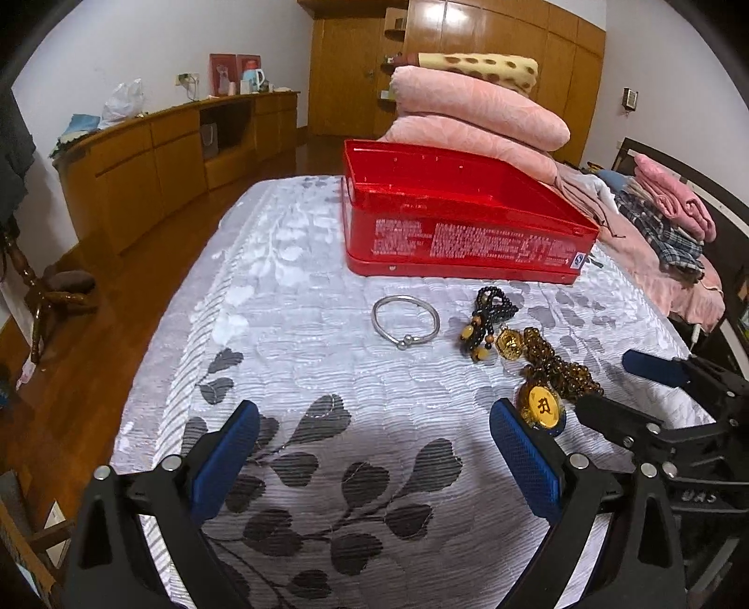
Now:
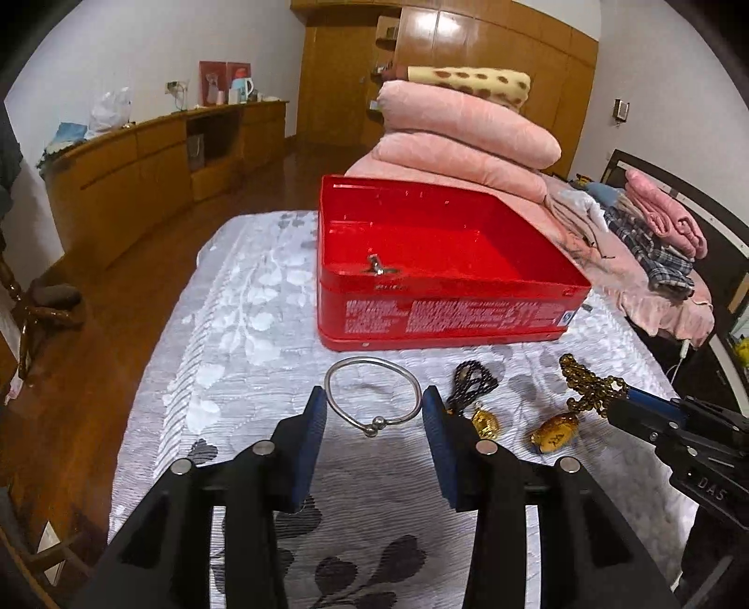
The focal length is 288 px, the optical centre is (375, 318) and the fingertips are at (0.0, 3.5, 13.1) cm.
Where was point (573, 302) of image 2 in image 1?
[583, 244]
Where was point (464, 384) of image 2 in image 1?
[486, 306]
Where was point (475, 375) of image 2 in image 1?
[496, 301]
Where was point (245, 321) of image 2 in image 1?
[275, 253]
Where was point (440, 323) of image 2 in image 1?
[461, 248]
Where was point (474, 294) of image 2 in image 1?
[491, 221]
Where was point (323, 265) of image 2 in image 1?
[353, 190]
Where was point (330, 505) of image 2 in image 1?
[359, 406]
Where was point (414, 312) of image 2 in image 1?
[437, 235]
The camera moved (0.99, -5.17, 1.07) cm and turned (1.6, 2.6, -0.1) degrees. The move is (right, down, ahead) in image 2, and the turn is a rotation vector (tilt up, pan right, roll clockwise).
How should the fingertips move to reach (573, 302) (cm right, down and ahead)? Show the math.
Match in image 1: (583, 244)
Lens distortion: too large to triangulate
Estimated depth ≈ 22.1 cm
Right of the camera ≈ 18.4 cm
Down from the camera ≈ -1.5 cm
Offset = (right, down, depth) - fingertips = (18.4, -1.5, 22.1) - (0.0, 3.5, 13.1) = (18.4, -5.0, 9.0) cm
Between the fingers? no
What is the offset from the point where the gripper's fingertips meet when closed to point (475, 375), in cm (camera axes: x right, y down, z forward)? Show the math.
Match in image 1: (496, 301)
Lens distortion: too large to triangulate
Estimated depth ≈ 20.0 cm
Right of the camera ≈ 7.4 cm
Down from the camera ≈ 4.2 cm
Offset = (right, down, depth) - fingertips = (7.4, 4.2, 20.0) - (0.0, 3.5, 13.1) = (7.4, 0.7, 6.9) cm
Between the fingers? no
